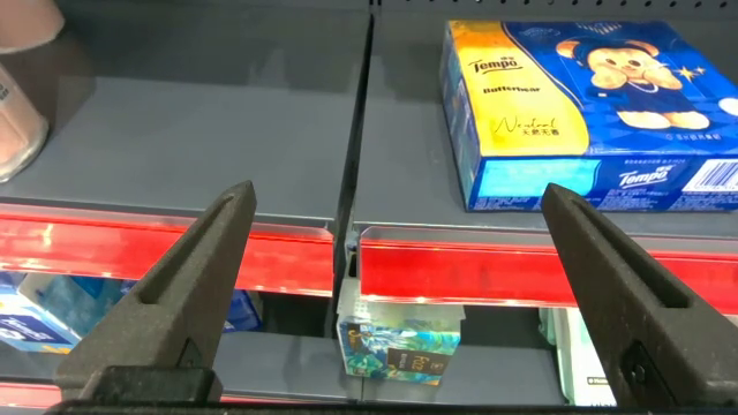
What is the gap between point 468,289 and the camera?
22.7 centimetres

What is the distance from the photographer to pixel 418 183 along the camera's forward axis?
0.244 metres

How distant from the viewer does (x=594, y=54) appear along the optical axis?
0.798 ft

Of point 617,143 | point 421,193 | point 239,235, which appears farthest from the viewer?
point 421,193

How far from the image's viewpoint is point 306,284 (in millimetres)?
231

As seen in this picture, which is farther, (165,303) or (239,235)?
(239,235)

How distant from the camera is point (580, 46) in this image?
0.821ft

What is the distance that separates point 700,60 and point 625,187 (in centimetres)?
11.3

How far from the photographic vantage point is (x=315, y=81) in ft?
1.042

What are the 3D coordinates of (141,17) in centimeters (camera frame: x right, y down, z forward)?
(-23.7, -19.8, 38.9)

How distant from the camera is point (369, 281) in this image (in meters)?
0.229

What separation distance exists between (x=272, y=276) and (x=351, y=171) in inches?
3.50

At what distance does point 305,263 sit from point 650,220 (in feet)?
0.671

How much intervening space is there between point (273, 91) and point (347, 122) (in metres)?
0.074

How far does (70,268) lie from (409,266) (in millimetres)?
215

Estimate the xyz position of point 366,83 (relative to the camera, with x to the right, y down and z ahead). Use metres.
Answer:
(-0.002, -0.111, 0.339)

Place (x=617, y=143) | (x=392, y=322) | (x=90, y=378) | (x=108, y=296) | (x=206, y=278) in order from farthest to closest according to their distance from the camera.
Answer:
(x=108, y=296)
(x=392, y=322)
(x=617, y=143)
(x=206, y=278)
(x=90, y=378)

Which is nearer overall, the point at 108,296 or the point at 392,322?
the point at 392,322

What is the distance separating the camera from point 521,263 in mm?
217

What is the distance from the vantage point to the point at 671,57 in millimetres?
241

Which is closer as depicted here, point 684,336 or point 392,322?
point 684,336

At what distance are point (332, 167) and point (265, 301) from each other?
0.469 m

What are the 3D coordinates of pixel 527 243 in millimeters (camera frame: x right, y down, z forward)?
(91, 21, 214)
